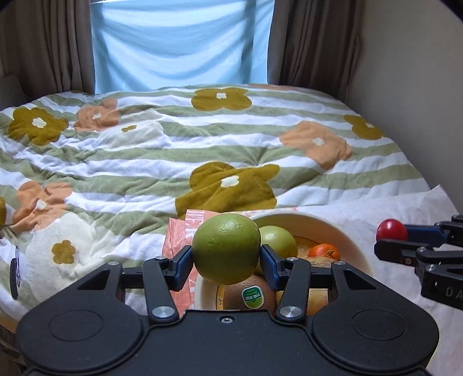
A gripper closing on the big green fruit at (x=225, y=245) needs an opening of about 4 cm.
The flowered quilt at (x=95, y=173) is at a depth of 61 cm.
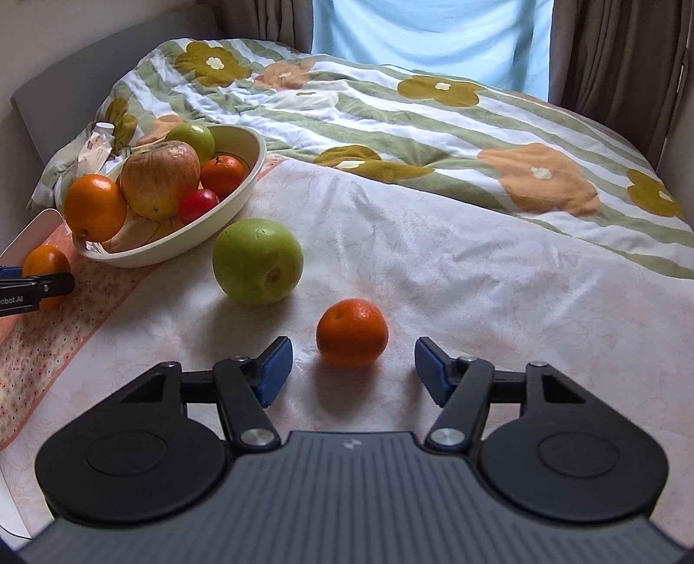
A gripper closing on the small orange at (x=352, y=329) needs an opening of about 4 cm.
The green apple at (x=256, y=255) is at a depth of 17 cm.
